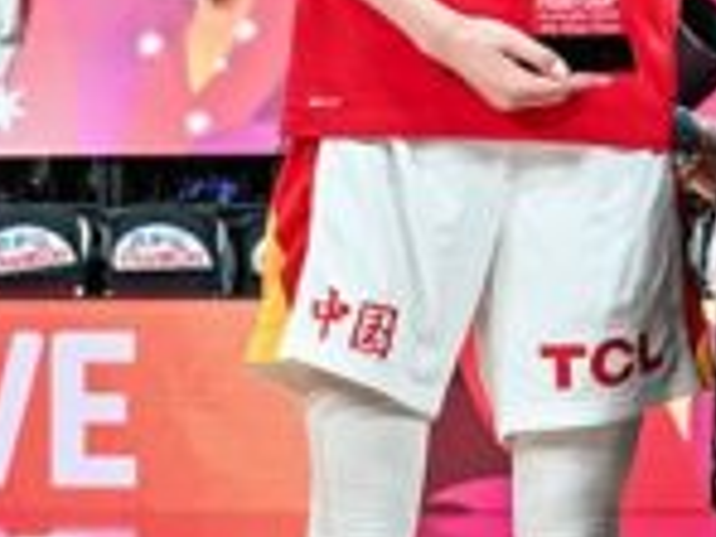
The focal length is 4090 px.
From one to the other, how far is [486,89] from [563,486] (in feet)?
1.58

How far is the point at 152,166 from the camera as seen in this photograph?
13957 millimetres

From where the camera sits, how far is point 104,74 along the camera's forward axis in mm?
13616

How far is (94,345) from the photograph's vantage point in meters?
13.1

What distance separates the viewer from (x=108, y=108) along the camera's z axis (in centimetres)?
1362

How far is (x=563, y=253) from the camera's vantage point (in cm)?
451

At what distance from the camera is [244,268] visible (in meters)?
13.4

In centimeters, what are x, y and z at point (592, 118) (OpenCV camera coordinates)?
(26, -16, 450)

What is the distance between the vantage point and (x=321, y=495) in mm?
4673

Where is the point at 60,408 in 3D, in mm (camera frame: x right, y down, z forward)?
(-956, 451, 13139)

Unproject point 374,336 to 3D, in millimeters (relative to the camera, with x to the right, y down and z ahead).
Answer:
(19, 75, 4537)

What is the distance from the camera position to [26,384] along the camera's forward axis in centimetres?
1313

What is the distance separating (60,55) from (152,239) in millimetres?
856

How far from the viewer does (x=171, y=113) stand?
13.6m

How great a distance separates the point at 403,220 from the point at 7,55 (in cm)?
919
